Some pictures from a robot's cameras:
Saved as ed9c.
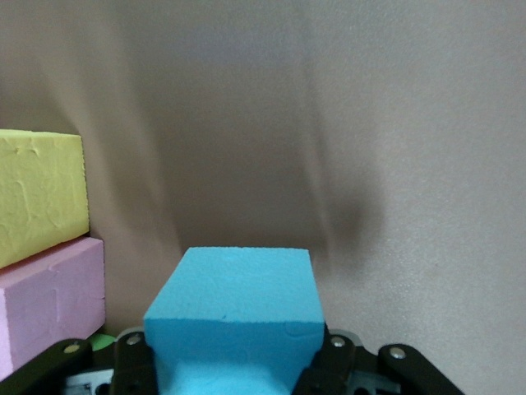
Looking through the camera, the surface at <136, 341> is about 11 centimetres away.
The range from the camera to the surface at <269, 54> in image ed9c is 15 centimetres.
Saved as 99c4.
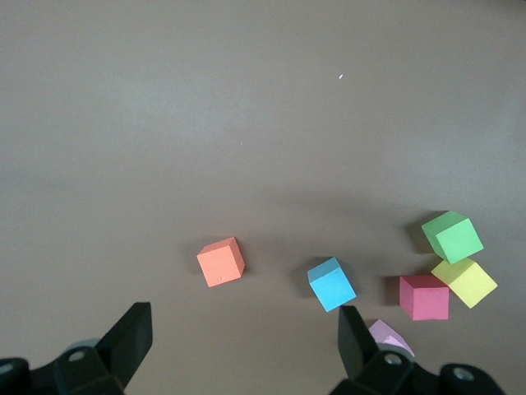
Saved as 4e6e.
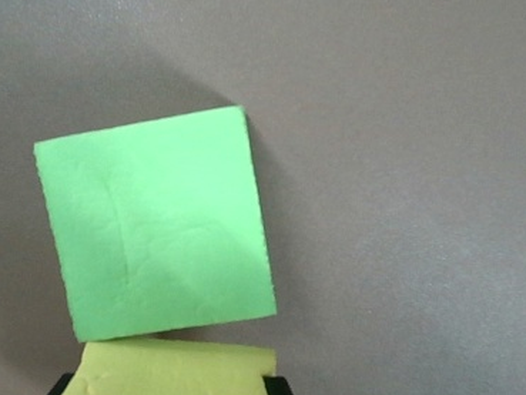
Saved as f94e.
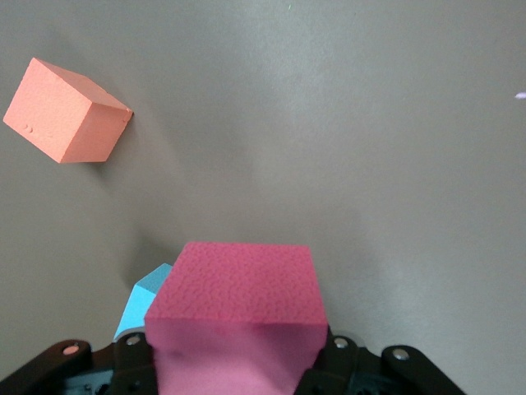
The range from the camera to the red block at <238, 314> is 11 centimetres.
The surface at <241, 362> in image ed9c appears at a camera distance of 10 centimetres.
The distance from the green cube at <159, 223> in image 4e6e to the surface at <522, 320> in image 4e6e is 16 centimetres.
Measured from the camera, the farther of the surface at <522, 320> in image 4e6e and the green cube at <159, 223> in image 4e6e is the surface at <522, 320> in image 4e6e.
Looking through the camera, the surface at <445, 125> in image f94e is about 27 centimetres away.
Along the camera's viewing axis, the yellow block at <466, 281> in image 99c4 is 53 centimetres out.
